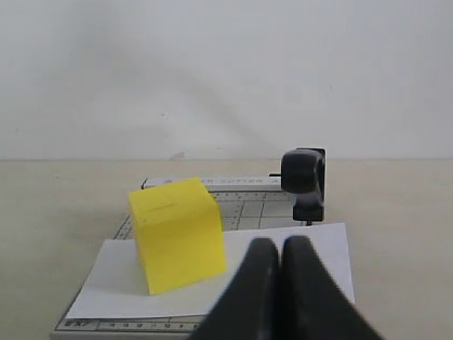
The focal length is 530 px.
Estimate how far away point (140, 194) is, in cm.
43.5
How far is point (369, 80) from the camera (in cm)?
65.1
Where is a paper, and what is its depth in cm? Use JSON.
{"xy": [115, 290], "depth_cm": 41.6}
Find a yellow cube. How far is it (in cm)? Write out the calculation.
Location: (174, 214)
Opposite edges: (167, 184), (190, 283)
Span in pixels = sqrt((190 - 167)^2 + (283 - 184)^2) = 102 px
True span: about 8.1 cm
Depth = focal length * true span / span in pixels = 530 * 8.1 / 102 = 42.1 cm
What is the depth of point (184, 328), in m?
0.375
